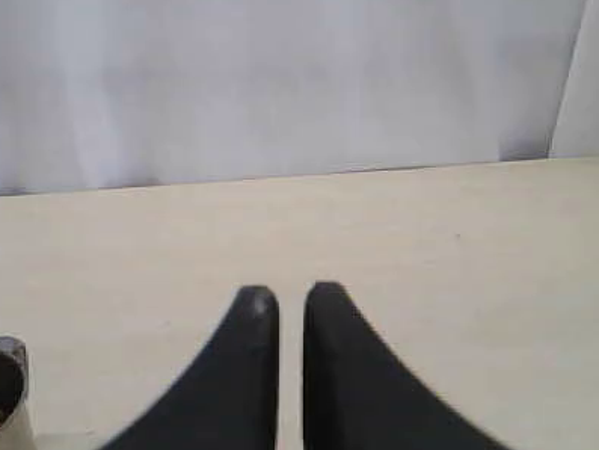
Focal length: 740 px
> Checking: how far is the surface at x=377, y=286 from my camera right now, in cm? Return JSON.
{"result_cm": 57}
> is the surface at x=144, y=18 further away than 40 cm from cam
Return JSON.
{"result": true}
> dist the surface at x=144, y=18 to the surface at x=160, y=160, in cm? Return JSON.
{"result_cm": 14}
